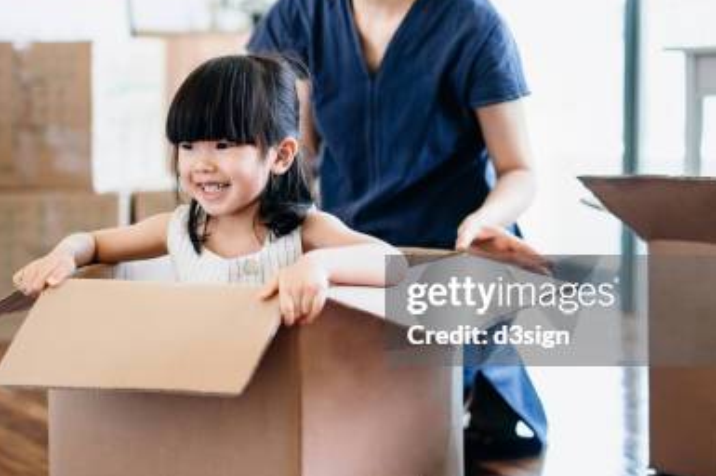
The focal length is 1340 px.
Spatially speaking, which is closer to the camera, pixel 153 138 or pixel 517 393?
pixel 517 393

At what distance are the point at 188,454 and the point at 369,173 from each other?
81 cm

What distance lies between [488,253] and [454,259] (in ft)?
0.20

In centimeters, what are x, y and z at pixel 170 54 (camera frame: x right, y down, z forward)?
(-57, -56, 404)

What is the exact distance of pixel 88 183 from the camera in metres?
3.52

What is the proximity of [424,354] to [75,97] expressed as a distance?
204 centimetres

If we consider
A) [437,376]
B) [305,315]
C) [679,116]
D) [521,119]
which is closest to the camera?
[305,315]

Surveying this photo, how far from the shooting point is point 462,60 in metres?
2.06

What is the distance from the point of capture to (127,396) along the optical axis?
1.47 metres

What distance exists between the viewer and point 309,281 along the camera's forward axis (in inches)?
53.8

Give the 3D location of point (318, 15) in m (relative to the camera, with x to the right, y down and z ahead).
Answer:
(-0.06, -0.37, 2.20)

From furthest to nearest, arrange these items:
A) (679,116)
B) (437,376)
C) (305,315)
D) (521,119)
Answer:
1. (679,116)
2. (521,119)
3. (437,376)
4. (305,315)

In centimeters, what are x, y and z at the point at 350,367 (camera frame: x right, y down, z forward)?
(-1, 14, 149)

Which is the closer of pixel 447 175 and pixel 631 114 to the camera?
pixel 447 175

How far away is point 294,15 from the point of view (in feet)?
7.25

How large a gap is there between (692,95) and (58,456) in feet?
5.57

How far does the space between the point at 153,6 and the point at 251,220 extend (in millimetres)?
2738

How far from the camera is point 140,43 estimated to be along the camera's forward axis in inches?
142

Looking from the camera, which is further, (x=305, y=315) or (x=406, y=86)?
(x=406, y=86)

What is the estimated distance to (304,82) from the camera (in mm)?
2213

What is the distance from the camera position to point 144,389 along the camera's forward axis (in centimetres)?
132

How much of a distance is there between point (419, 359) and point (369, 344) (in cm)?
16

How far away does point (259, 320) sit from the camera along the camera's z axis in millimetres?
1342
